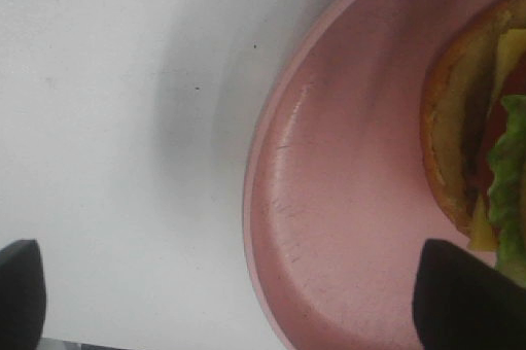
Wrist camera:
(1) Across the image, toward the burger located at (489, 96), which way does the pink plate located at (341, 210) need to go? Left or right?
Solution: Right
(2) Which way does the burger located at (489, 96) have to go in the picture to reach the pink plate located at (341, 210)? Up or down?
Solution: Down
